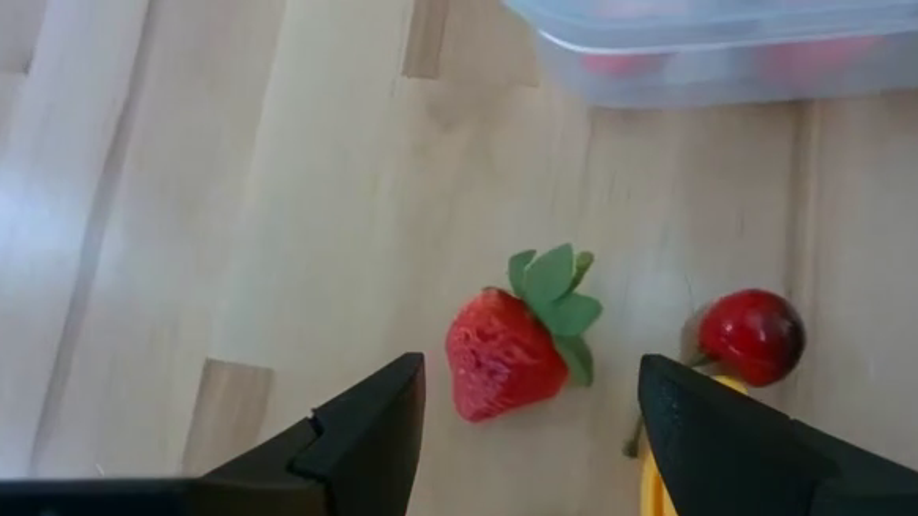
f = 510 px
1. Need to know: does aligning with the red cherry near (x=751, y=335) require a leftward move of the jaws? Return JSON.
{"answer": false}
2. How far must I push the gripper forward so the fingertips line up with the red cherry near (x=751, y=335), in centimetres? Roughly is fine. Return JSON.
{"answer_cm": 2}
